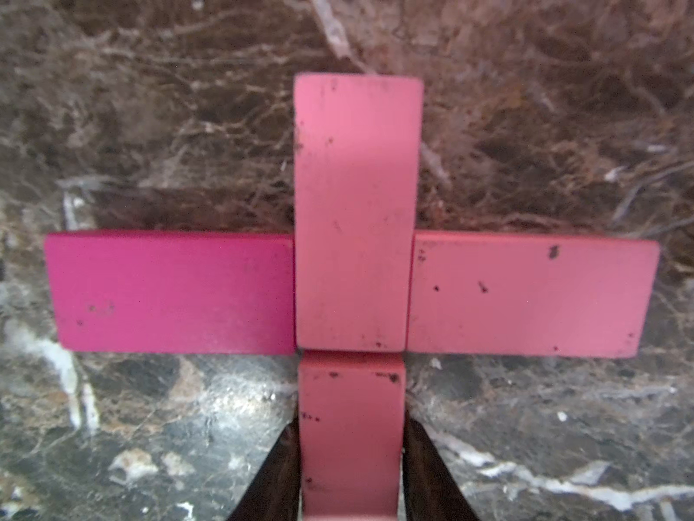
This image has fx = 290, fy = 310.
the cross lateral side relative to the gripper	left
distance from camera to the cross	2.9 inches
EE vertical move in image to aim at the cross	up
